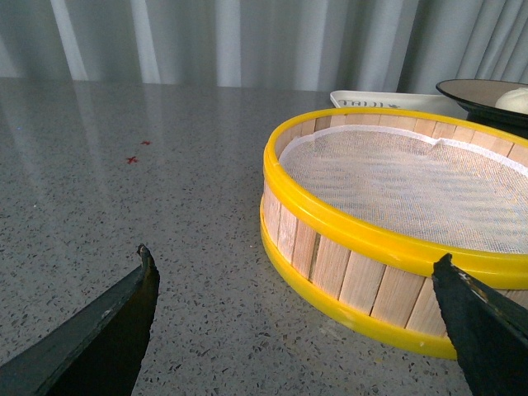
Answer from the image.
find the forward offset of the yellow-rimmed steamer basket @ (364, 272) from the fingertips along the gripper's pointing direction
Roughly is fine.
5 cm more.
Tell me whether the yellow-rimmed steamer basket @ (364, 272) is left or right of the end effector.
Right for the yellow-rimmed steamer basket @ (364, 272).
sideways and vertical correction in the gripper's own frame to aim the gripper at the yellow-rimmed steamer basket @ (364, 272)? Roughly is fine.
Move 4 cm to the right and 4 cm down.
